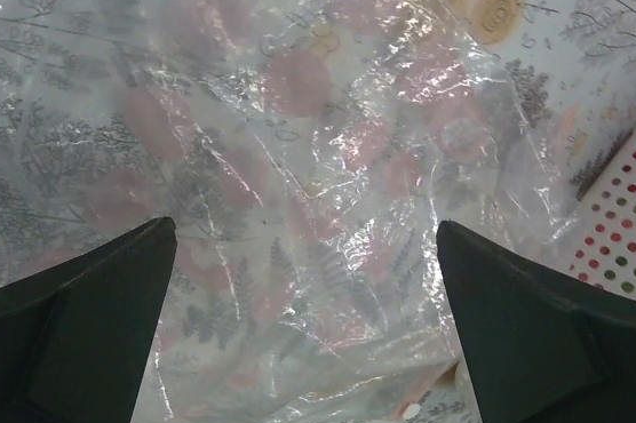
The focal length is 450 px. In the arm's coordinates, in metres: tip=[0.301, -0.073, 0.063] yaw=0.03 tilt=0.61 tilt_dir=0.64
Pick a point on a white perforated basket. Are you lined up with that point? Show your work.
White perforated basket: at (629, 255)
Going straight down, the gripper lands at: (249, 169)
Gap right in the picture ≈ 0.231 m
Gap up in the picture ≈ -0.098 m
Picture right, in the arm's axes = (cos(yaw), sin(yaw)) = (cos(0.03), sin(0.03)) = (1.000, 0.030)
Picture up, in the arm's axes = (-sin(yaw), cos(yaw)) = (-0.030, 1.000)
Move = gap right × picture right + gap up × picture up = 0.231 × (1.000, 0.030) + (-0.098) × (-0.030, 1.000) = (0.234, -0.091) m
Goal = tip + move = (0.301, -0.073) + (0.234, -0.091) = (0.535, -0.164) m
Length of the move = √(0.234² + (-0.091)²) = 0.251 m
Lined up (within 0.02 m)? 0.251 ≥ 0.02, so no
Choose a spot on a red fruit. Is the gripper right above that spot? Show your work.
Red fruit: at (156, 114)
Going straight down, the gripper lands at: (249, 169)
Gap right in the picture ≈ -0.032 m
Gap up in the picture ≈ 0.031 m
Picture right, in the arm's axes = (cos(yaw), sin(yaw)) = (cos(0.03), sin(0.03)) = (1.000, 0.030)
Picture up, in the arm's axes = (-sin(yaw), cos(yaw)) = (-0.030, 1.000)
Move = gap right × picture right + gap up × picture up = -0.032 × (1.000, 0.030) + 0.031 × (-0.030, 1.000) = (-0.033, 0.030) m
Goal = tip + move = (0.301, -0.073) + (-0.033, 0.030) = (0.268, -0.043) m
Length of the move = √((-0.033)² + 0.030²) = 0.045 m
Lined up (within 0.02 m)? 0.045 ≥ 0.02, so no
